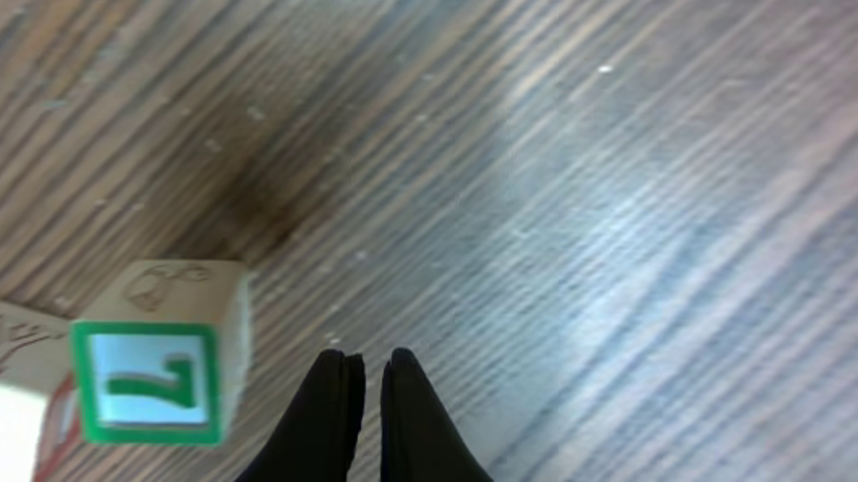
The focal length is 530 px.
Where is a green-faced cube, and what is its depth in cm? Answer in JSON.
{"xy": [162, 330], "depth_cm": 10.4}
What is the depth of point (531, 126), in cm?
12.2
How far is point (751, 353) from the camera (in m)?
0.14
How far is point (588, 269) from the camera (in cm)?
13.2
